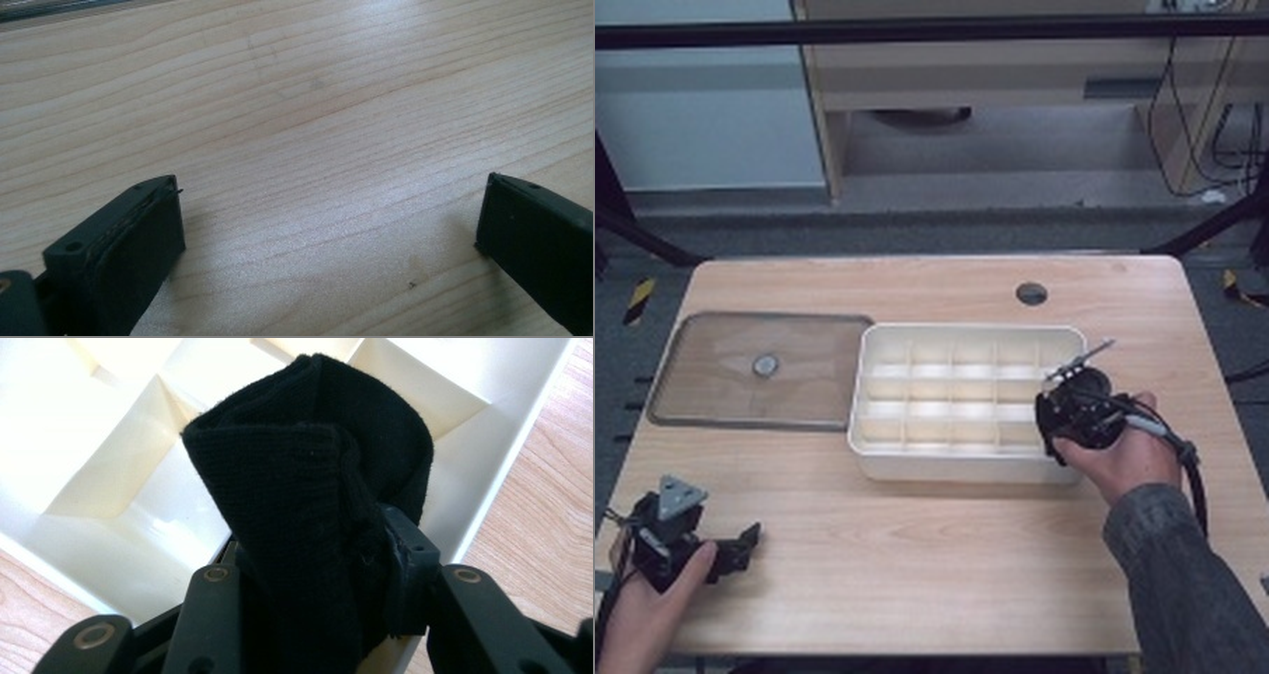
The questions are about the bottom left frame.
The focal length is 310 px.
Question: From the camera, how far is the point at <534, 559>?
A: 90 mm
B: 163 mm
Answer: B

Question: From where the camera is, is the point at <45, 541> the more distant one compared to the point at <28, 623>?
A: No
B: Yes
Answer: A

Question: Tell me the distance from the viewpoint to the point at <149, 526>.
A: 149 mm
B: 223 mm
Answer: A

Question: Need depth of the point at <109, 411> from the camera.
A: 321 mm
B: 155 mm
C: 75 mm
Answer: B

